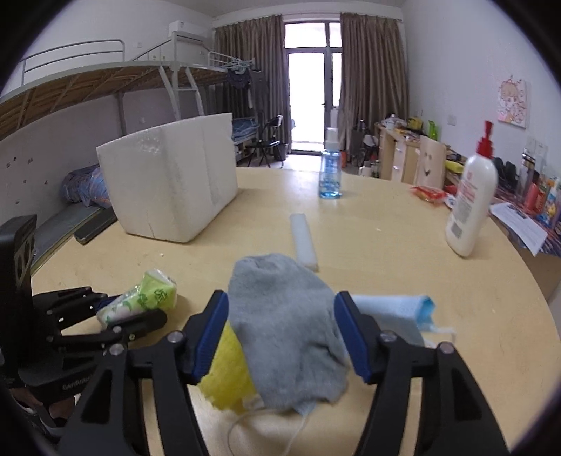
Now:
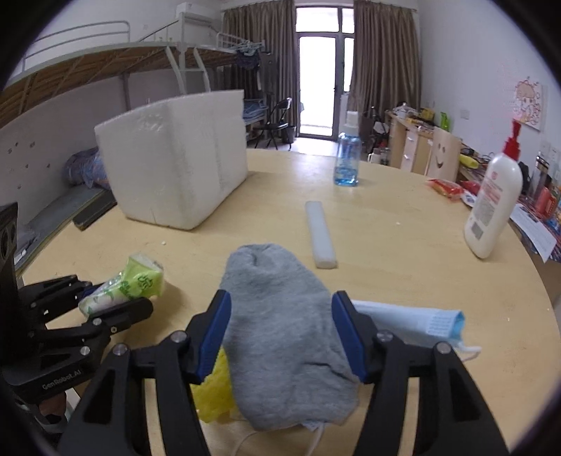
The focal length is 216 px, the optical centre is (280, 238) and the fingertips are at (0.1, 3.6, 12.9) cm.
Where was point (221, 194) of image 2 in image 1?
[213, 210]
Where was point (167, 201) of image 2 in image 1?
[164, 217]
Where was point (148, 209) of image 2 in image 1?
[146, 224]
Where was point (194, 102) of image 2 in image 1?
[187, 126]
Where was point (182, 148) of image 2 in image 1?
[176, 168]
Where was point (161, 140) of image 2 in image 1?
[158, 161]
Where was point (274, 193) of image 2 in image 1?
[262, 208]
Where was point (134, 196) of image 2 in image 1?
[133, 213]
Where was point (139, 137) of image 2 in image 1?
[138, 158]
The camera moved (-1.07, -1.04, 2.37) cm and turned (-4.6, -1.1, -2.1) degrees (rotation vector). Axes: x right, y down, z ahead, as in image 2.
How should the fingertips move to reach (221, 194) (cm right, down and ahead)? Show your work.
In image 1: (213, 210)
Lens distortion: small
Corrected for the turn = (213, 210) rotated by (4.6, 1.1, 2.1) degrees = (218, 190)
Parallax in y = 190 - 194 = -4 px, too small to triangulate
Depth by eye ≈ 29.9 cm
Right of the camera ≈ -8.7 cm
Down from the camera ≈ -6.5 cm
From the fingertips = (right, down, depth) - fingertips = (-8.7, -6.5, 29.9) - (0.1, 3.6, 12.9) = (-8.8, -10.1, 17.0) cm
Between the fingers? no
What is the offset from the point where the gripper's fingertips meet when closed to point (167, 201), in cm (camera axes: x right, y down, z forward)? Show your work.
In image 1: (164, 217)
Lens distortion: too large to triangulate
Depth by eye ≈ 23.4 cm
Right of the camera ≈ -13.8 cm
Down from the camera ≈ -4.5 cm
From the fingertips = (right, down, depth) - fingertips = (-13.8, -4.5, 23.4) - (0.1, 3.6, 12.9) = (-13.9, -8.1, 10.5) cm
Between the fingers? no
